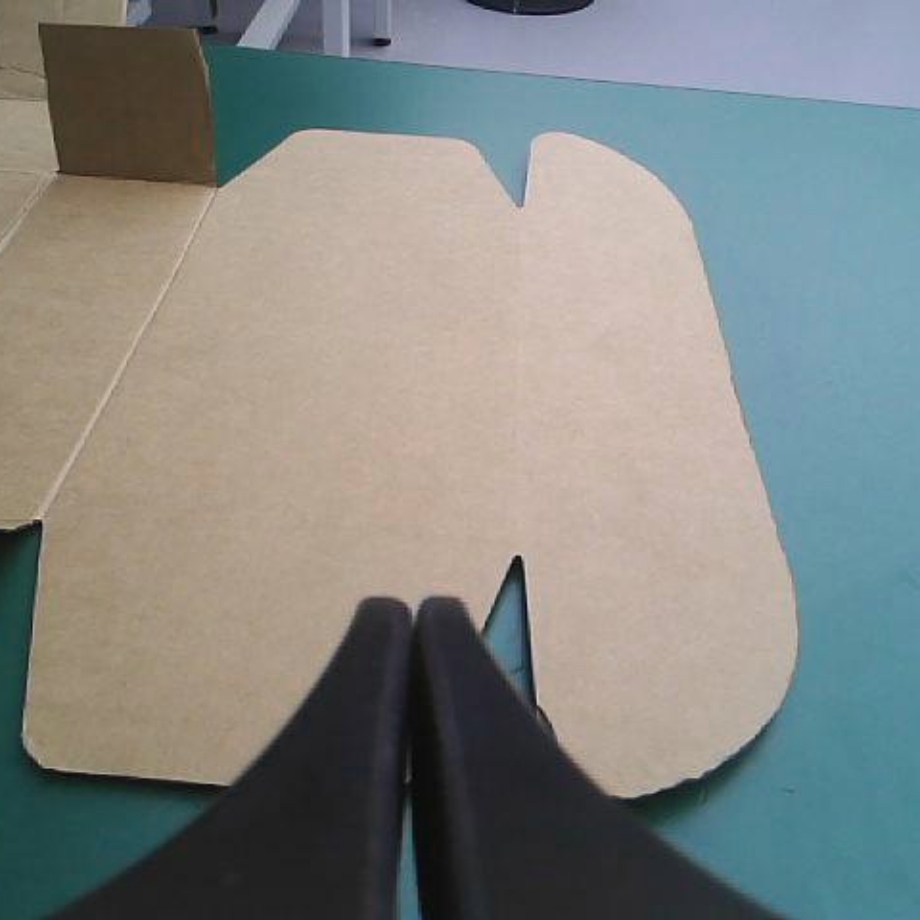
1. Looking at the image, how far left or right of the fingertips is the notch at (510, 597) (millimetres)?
Right: 37 millimetres
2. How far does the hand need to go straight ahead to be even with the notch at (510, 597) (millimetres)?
~188 millimetres
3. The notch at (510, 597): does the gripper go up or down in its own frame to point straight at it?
Down
